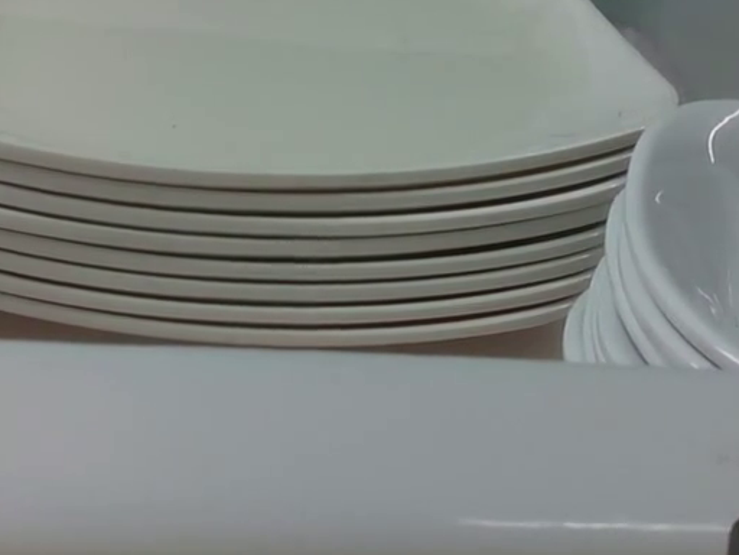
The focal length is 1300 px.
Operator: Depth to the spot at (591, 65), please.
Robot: 0.415 m
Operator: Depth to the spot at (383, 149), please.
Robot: 0.401 m
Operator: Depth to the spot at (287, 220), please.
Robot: 0.326 m
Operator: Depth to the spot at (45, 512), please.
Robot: 0.130 m
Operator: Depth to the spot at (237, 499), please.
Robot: 0.132 m
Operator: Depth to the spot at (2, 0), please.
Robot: 0.445 m
